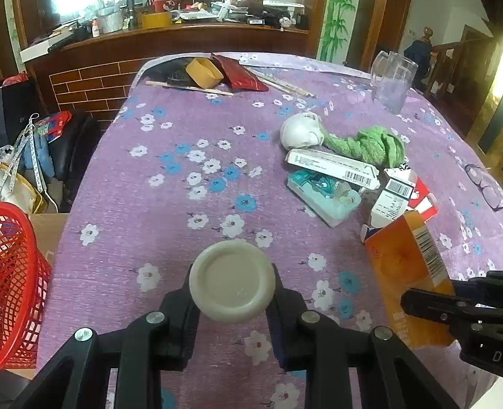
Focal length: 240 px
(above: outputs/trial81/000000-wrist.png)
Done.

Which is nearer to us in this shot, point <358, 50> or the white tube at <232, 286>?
the white tube at <232, 286>
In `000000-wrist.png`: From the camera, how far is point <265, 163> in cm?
30.8 centimetres
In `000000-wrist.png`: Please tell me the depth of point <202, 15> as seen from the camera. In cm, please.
65.3 centimetres
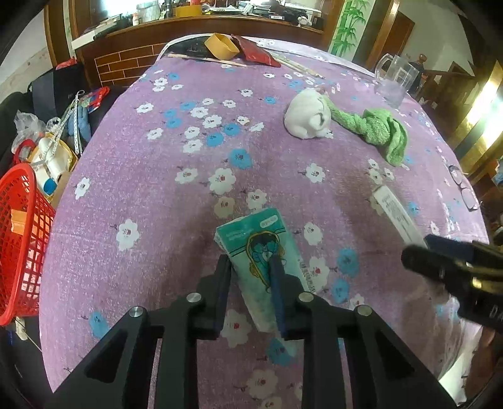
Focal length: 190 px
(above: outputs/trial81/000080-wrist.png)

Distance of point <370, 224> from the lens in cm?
17.0 centimetres
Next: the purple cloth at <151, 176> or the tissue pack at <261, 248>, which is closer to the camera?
the tissue pack
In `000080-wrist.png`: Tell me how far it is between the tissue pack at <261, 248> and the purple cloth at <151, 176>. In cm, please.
12.3 centimetres
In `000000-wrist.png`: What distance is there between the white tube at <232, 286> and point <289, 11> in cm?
98.9 centimetres
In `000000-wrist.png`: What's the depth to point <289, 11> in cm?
69.6 centimetres
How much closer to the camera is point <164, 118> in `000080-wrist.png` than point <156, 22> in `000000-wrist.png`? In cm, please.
38.9 centimetres
